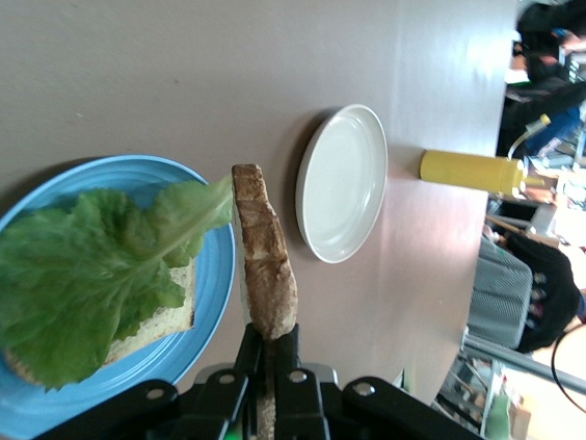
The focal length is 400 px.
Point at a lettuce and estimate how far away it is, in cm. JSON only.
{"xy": [77, 275], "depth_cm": 25.1}
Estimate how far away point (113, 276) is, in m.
0.266
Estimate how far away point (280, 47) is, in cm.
40.9
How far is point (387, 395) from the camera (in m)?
0.106
